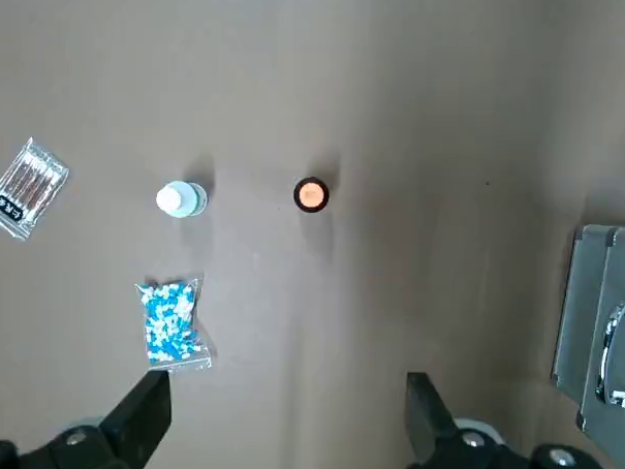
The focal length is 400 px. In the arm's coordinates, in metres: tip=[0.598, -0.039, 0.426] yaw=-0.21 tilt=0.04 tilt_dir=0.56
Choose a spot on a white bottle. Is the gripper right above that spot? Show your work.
White bottle: pixel (180, 198)
Going straight down, the gripper lands at: (301, 255)
Error right in the image ≈ -0.143 m
Error up in the image ≈ 0.079 m
Image right, in the arm's axes = (cos(yaw), sin(yaw)) = (cos(-0.21), sin(-0.21)) = (0.978, -0.208)
Image up, in the arm's axes = (-sin(yaw), cos(yaw)) = (0.208, 0.978)
Move = error right × image right + error up × image up = -0.143 × (0.978, -0.208) + 0.079 × (0.208, 0.978) = (-0.123, 0.107) m
New position = tip + move = (0.598, -0.039) + (-0.123, 0.107) = (0.475, 0.068) m
Length of the move = √((-0.123)² + 0.107²) = 0.163 m
Lined up (within 0.02 m)? 0.163 ≥ 0.02, so no
